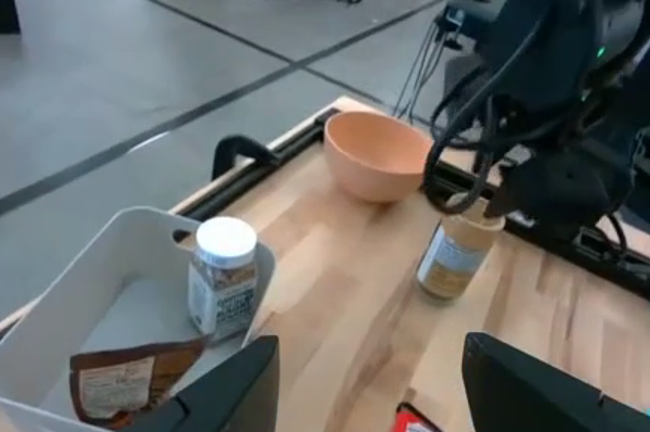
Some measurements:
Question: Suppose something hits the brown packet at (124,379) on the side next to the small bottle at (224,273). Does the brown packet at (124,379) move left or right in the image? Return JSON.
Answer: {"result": "left"}

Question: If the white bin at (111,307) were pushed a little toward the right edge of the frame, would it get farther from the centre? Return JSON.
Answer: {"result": "no"}

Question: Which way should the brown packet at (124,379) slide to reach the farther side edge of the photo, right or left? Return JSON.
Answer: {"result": "right"}

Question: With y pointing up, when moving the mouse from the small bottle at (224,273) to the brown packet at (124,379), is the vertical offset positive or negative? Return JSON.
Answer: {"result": "negative"}

